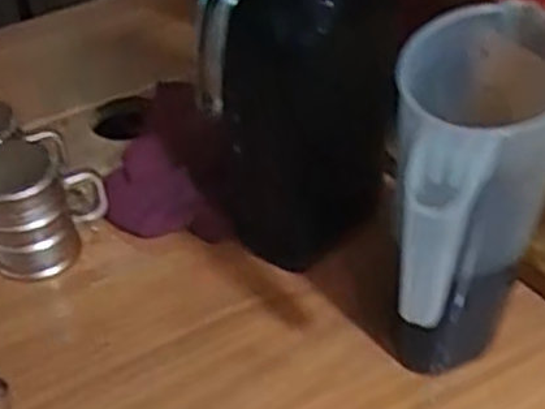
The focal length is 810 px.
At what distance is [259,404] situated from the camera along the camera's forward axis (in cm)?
54.8

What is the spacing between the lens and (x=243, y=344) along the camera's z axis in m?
0.588

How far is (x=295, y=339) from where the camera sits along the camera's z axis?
0.593 m

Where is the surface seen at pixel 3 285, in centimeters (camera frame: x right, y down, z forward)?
(-21.9, 6.6, 64.8)

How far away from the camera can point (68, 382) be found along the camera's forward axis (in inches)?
22.53

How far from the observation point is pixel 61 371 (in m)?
0.579

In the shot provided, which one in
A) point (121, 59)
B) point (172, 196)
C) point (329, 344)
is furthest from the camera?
point (121, 59)

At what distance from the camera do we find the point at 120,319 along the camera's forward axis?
62.2cm

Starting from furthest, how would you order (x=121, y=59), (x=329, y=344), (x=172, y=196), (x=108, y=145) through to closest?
(x=121, y=59), (x=108, y=145), (x=172, y=196), (x=329, y=344)

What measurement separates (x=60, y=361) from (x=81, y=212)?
14.5cm

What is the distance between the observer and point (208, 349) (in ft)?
1.936

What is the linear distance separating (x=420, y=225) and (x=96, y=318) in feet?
1.014

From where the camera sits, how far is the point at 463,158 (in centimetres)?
42.3

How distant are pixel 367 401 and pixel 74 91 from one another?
1.929ft

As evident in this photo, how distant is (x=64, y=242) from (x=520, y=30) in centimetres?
37.1

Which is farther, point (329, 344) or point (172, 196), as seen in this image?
point (172, 196)

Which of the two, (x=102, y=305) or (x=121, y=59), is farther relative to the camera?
(x=121, y=59)

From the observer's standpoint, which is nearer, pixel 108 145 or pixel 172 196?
pixel 172 196

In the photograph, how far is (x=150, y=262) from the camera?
67.6 centimetres

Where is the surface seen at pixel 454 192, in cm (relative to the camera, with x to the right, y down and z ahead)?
(9.0, -0.5, 41.1)

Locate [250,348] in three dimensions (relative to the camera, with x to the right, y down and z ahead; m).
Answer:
(-0.016, 0.105, 0.585)

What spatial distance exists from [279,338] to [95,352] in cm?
13.8
